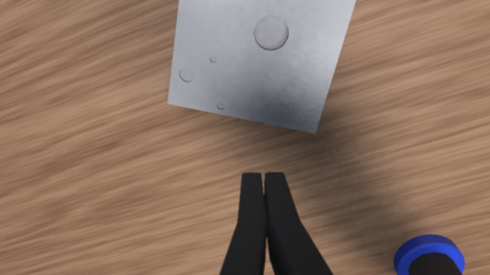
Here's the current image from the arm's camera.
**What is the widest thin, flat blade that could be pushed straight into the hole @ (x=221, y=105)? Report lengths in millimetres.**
10 mm

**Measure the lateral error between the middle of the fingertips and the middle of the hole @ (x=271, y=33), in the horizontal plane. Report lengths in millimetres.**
17 mm

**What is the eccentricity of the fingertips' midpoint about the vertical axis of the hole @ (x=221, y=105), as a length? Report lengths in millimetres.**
84 mm

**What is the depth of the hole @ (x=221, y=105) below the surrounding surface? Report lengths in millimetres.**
3 mm

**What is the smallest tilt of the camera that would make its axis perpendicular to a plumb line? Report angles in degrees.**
65 degrees

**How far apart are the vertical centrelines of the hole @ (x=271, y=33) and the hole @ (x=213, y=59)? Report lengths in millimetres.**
69 mm

